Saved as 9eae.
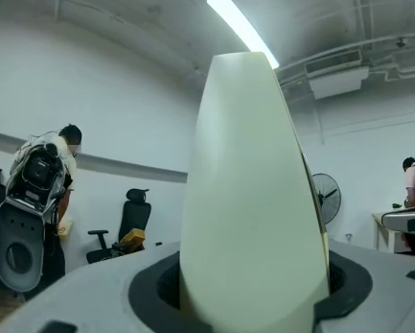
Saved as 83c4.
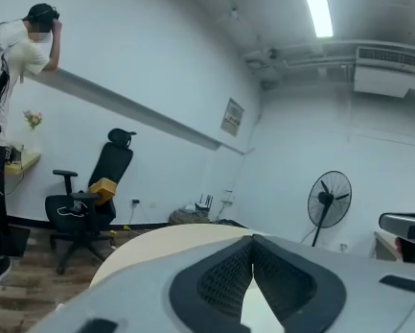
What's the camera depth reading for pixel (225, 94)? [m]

~2.05m

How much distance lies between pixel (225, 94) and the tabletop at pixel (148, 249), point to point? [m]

~2.14m

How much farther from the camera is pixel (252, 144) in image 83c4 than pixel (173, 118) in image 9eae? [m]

0.47m

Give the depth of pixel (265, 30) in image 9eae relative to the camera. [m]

~1.46m

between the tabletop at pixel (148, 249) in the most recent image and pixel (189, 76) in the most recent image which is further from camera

pixel (189, 76) in the most recent image

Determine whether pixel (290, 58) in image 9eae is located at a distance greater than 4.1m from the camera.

no

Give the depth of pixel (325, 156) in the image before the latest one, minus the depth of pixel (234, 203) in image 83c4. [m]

-0.83m

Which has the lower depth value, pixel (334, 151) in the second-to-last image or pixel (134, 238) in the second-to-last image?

pixel (134, 238) in the second-to-last image

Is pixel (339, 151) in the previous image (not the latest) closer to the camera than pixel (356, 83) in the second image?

no

